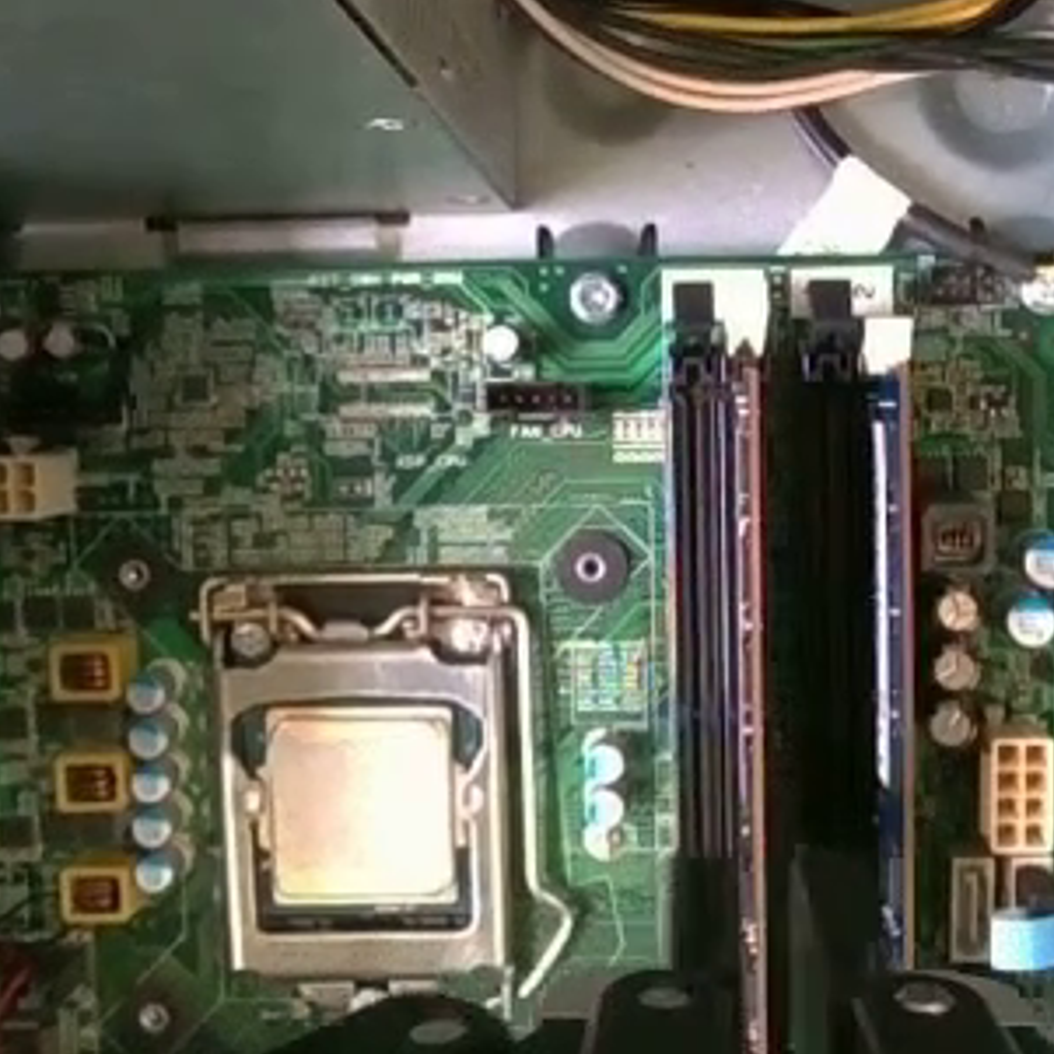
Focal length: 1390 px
If this image were projected onto a thin screen and watched from behind the screen, would the white connector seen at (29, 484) appear to the left or right of the CPU socket?
Answer:
Right
If you covered the left half of this photo with your hand, would most of the motherboard seen at (260, 656) still be visible?
Answer:
No
Pushing the CPU socket over toward the white connector: left or right, camera view?
Answer:
Left
Suppose the image is rotated 180 degrees. Which of the square silver processor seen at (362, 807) or the white connector would end up nearer the bottom edge?
Answer:
The white connector
Does the left side of the frame lie nearer to the square silver processor than the right side does?
Answer:
Yes
